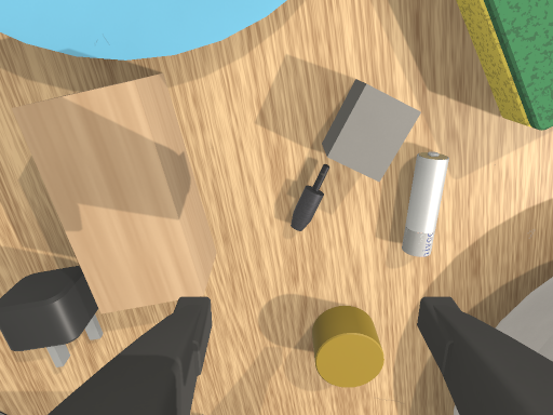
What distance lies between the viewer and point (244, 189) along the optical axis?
20.9 cm

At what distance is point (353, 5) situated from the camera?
0.178 metres

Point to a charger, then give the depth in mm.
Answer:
(49, 312), 195 mm

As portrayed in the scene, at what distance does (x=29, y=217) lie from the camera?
0.709 feet

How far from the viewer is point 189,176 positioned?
0.199 meters

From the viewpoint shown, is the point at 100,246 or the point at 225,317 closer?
the point at 100,246

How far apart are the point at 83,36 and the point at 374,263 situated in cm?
17.4

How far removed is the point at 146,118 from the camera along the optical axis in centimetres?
15.6

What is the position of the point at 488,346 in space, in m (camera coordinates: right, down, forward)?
(0.053, 0.035, 0.105)

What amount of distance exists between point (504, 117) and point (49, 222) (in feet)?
0.754

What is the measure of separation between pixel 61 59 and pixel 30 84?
1.9cm

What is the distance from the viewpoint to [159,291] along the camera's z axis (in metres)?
0.184

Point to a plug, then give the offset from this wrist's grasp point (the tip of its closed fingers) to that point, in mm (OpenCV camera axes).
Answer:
[309, 202], offset (3, -37, 64)

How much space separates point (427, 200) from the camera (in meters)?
0.196

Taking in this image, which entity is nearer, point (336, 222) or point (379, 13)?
point (379, 13)

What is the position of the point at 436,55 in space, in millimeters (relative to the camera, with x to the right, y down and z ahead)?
(72, -68, 185)

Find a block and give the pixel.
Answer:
(368, 130)

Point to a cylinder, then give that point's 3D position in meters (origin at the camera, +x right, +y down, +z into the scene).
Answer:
[347,347], at (0.036, 0.072, 0.214)

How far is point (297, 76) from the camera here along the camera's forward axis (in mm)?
189

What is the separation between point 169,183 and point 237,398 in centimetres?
16.0

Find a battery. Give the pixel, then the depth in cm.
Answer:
[425,203], 19.6 cm

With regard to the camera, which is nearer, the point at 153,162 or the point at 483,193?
the point at 153,162
